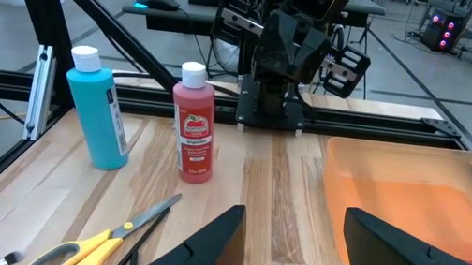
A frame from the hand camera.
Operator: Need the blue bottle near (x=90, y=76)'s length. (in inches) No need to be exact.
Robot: The longest side of the blue bottle near (x=90, y=76) is approximately 6 in.
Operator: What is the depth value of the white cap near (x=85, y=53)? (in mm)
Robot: From the viewpoint of this photo, the white cap near (x=85, y=53) is 344 mm away.
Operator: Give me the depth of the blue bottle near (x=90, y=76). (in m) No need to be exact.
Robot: The camera is separated from the blue bottle near (x=90, y=76) by 0.36 m.
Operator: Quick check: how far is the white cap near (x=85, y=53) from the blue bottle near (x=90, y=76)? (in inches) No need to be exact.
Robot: The actual distance between the white cap near (x=85, y=53) and the blue bottle near (x=90, y=76) is close to 1 in.
